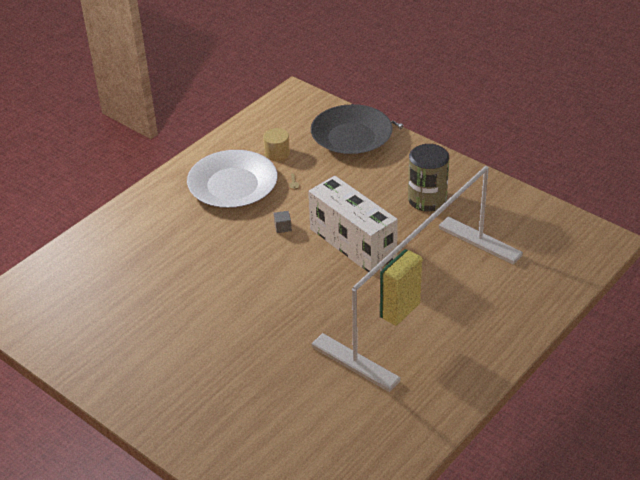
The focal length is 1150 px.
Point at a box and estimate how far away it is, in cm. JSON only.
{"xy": [352, 223], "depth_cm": 200.4}
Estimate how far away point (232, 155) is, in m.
2.28
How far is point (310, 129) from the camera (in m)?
2.32
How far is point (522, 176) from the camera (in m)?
3.43
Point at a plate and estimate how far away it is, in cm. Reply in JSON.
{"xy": [351, 128], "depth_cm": 235.1}
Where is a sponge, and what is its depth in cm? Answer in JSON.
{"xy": [400, 287], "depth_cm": 181.6}
